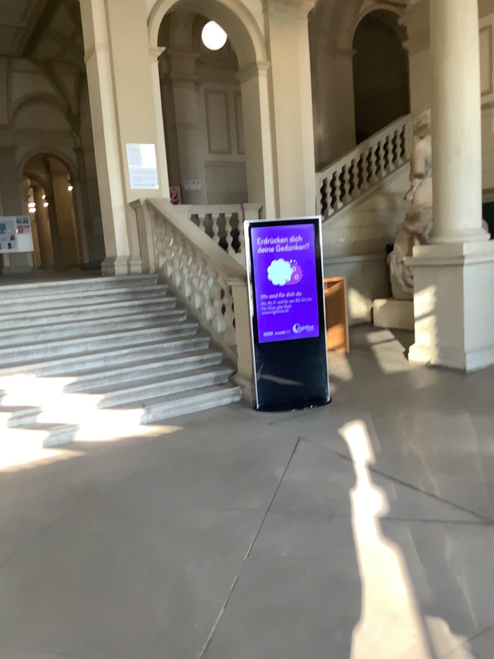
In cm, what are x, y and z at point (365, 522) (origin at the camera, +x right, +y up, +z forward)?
(66, -110, 300)

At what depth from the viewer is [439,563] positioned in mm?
2568

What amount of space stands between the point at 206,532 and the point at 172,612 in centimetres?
64

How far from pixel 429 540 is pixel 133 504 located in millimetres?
1748

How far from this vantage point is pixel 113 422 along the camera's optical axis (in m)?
4.98

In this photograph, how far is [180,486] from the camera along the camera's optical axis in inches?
142

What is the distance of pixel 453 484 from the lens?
3.39 metres

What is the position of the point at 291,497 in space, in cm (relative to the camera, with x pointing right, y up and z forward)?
(28, -108, 336)

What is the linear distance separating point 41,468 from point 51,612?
1847 millimetres

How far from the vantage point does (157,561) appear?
2738 millimetres

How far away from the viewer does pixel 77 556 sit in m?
2.84

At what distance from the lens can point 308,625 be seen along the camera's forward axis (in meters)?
2.23

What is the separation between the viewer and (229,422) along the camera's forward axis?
497 cm

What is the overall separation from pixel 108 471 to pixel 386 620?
236 centimetres

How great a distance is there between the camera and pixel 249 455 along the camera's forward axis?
4078mm

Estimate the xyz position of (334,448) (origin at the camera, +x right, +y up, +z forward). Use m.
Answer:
(0.67, -0.95, 4.12)
